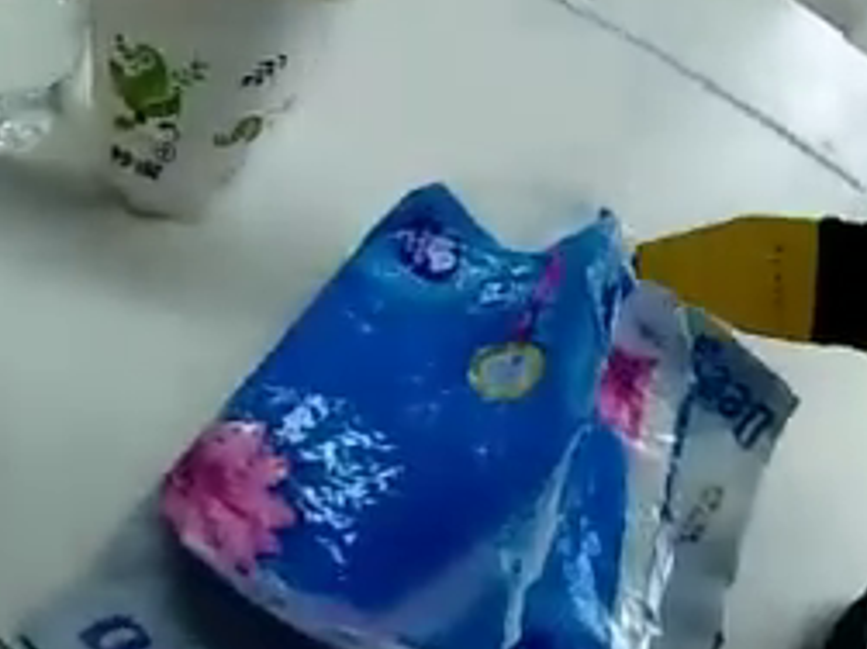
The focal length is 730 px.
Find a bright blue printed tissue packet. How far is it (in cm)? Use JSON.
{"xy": [430, 485], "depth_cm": 14.2}
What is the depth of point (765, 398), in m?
0.23
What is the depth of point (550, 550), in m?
0.16
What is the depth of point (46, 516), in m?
0.13
